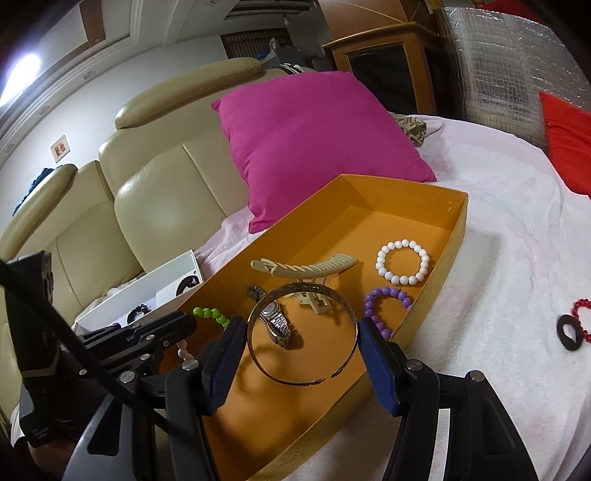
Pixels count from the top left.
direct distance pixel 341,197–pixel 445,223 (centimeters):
16.5
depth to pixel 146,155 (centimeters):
45.3
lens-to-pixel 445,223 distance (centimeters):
24.6
